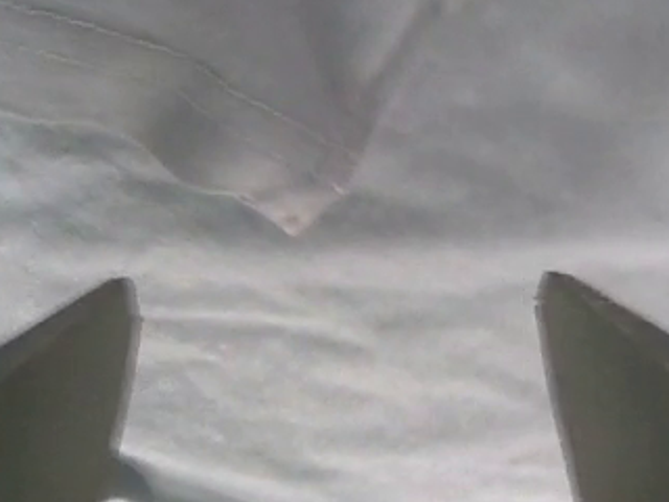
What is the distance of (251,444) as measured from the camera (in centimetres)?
21.6

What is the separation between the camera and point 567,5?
0.143 meters

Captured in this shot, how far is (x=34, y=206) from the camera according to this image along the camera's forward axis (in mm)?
169

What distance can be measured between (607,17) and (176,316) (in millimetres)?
113

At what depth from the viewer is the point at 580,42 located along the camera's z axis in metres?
0.147

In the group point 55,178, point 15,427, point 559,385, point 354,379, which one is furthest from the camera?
point 354,379

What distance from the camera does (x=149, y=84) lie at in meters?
0.152

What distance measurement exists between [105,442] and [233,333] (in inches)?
2.35

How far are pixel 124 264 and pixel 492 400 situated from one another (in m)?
0.096

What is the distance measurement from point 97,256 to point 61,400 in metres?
0.068

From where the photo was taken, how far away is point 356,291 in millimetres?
184

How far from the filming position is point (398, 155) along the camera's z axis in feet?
0.529

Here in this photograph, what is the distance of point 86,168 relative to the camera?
0.537 feet

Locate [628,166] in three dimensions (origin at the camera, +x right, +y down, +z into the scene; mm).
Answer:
(59, -17, 162)

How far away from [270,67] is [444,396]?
3.84 inches

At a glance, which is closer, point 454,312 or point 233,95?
point 233,95

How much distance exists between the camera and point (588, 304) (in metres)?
0.124

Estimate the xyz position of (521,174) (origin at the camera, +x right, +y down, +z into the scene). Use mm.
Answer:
(38, -16, 163)

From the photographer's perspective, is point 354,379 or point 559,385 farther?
point 354,379

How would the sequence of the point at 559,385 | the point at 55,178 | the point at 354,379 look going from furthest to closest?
the point at 354,379 > the point at 55,178 > the point at 559,385

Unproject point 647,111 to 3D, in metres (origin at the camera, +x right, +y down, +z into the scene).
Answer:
(0.061, -0.027, 0.155)

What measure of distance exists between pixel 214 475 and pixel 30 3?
0.134m

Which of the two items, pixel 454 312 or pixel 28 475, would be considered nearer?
pixel 28 475
